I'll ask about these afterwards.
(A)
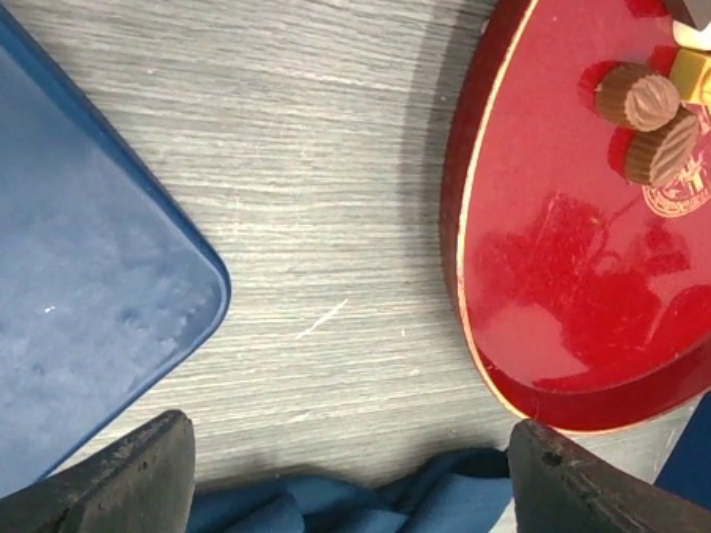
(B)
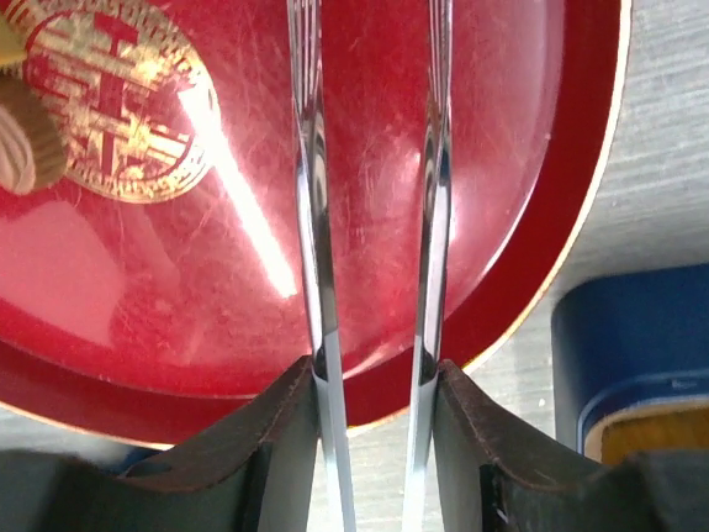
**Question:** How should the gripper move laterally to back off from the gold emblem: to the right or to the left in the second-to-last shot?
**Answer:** left

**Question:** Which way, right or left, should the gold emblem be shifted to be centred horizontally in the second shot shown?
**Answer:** right

